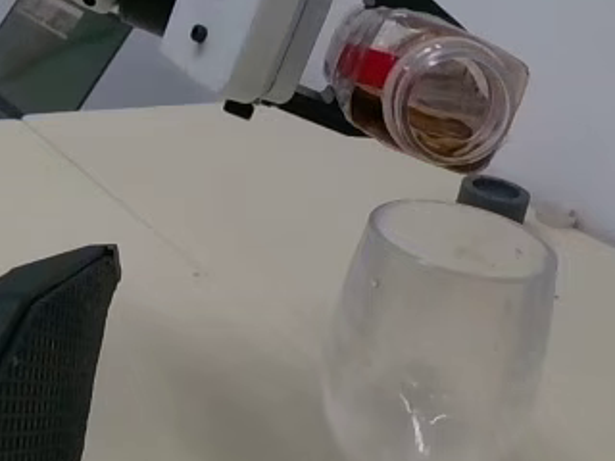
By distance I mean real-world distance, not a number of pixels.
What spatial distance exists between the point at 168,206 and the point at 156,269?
100mm

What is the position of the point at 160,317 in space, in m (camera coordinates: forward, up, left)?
(0.457, -0.053, 0.088)

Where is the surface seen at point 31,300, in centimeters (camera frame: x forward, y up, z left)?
(7.6, -0.7, 2.8)

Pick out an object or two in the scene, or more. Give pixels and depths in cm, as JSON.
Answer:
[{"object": "amber drink", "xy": [444, 116], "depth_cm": 23.7}]

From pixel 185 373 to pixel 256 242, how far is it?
0.171 m

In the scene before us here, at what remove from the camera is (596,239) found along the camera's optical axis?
2.337 feet

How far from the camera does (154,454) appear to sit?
1.174ft

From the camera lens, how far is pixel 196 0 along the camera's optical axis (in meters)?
0.226

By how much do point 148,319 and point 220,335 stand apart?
4.3cm

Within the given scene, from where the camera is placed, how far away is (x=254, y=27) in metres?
0.214

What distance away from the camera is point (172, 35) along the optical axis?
23.4 cm

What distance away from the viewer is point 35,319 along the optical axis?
7.4 cm

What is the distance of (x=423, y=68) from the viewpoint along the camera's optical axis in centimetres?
23.2

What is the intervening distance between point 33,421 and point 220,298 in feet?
1.369

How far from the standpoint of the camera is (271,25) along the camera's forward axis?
8.48 inches
